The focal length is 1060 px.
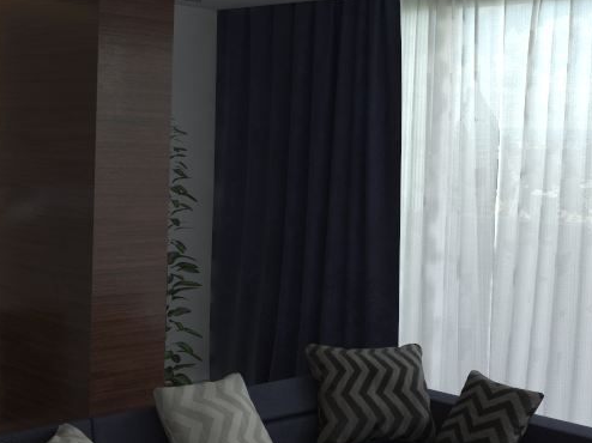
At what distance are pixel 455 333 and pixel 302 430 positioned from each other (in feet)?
4.24

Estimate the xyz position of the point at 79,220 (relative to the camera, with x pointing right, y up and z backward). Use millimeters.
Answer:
(-1069, 4, -5260)

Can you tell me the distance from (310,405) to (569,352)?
1.35 metres

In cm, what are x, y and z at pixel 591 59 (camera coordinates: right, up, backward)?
(143, 79, -509)

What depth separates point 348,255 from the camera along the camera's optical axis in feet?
20.3

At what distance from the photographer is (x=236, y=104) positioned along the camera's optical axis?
6835 mm

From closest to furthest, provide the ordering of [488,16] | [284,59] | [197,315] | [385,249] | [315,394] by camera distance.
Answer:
[315,394] < [488,16] < [385,249] < [284,59] < [197,315]

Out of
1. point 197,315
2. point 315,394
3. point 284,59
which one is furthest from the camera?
point 197,315

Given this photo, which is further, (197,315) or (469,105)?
(197,315)

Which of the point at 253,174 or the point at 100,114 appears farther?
the point at 253,174

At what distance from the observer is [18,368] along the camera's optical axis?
571cm

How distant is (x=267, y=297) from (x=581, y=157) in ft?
7.60

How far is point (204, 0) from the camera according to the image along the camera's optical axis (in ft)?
21.2

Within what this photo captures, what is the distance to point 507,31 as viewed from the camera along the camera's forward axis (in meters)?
5.45

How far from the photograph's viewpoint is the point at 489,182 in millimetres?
5555

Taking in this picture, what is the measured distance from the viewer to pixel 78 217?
5.27 metres

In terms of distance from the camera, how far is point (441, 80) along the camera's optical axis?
5.77 metres

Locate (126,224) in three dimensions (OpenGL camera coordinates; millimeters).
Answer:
(-846, -14, -5308)

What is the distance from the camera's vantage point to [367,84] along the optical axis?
6.11m

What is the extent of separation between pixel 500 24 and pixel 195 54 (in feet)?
7.21

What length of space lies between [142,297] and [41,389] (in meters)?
0.74

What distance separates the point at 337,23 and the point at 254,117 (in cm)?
85

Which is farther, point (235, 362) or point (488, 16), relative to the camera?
point (235, 362)
